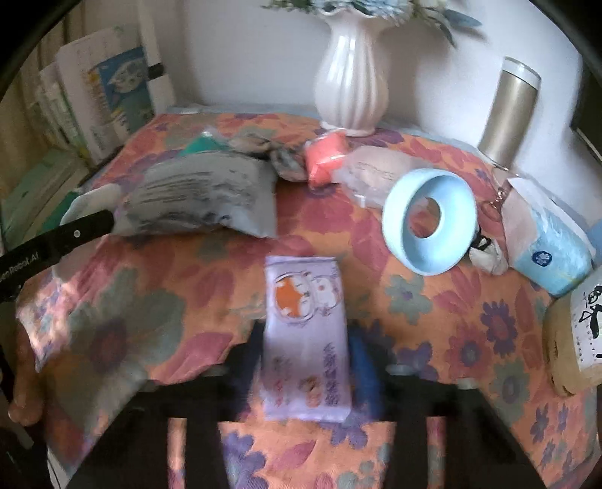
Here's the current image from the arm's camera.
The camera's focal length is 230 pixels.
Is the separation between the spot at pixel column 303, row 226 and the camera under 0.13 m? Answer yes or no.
No.

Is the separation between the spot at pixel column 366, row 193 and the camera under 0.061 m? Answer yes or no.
No.

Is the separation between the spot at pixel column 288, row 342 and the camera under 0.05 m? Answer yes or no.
No.

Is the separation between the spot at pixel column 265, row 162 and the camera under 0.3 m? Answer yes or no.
Yes.

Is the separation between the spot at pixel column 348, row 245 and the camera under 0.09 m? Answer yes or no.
No.

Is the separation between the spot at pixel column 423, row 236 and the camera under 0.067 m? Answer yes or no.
No.

